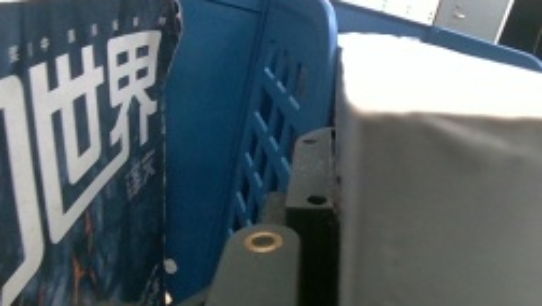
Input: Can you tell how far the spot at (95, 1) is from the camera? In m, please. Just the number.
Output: 0.127
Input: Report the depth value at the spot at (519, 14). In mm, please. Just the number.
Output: 2023
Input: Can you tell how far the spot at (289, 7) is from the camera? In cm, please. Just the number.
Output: 16.1
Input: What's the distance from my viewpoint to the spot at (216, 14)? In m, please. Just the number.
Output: 0.191
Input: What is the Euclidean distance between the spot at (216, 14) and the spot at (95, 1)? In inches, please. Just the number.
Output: 2.8
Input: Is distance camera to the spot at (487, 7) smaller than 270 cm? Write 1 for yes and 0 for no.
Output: 0
